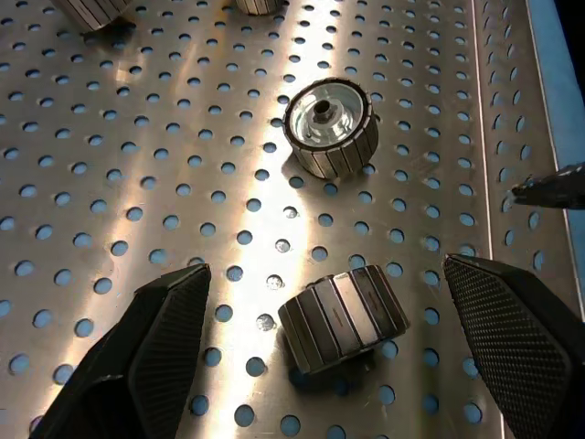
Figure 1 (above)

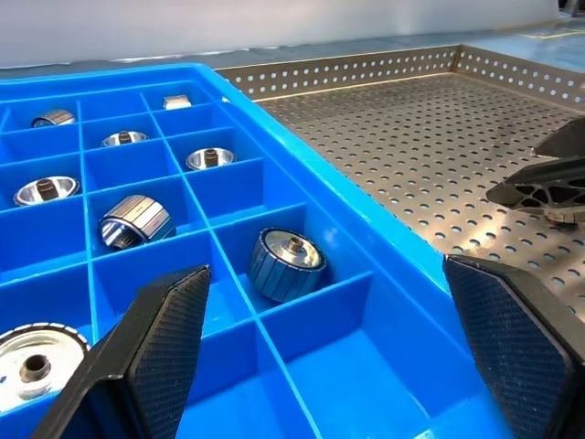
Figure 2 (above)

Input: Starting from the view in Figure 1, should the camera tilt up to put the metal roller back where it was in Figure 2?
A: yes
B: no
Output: A: yes
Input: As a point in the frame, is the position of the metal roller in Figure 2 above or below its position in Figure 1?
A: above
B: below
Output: B: below
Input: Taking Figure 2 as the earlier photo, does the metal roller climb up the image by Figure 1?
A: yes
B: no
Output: A: yes
